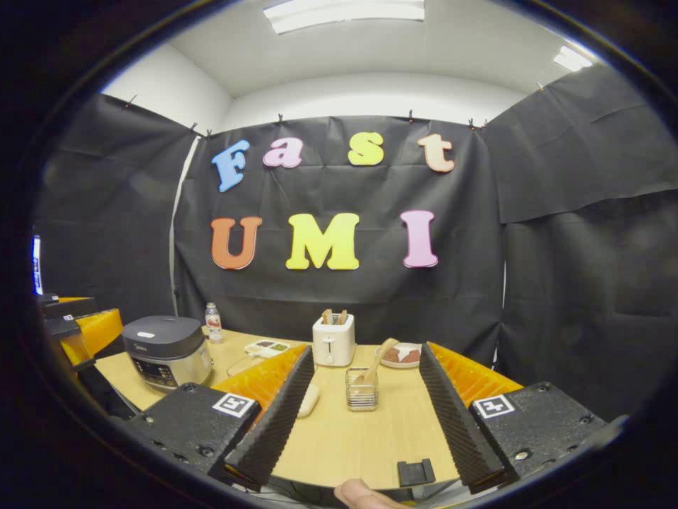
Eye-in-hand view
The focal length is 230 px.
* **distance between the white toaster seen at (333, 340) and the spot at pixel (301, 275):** 47.9cm
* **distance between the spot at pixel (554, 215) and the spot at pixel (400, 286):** 81.6cm
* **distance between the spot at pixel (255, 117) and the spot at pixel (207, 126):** 40.9cm
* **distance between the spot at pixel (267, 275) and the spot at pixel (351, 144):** 95.2cm
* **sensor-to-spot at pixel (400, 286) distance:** 101.7cm
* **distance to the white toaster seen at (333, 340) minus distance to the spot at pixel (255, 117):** -64.6cm
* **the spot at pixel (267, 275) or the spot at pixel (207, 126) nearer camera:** the spot at pixel (267, 275)
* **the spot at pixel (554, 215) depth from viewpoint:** 59.9cm
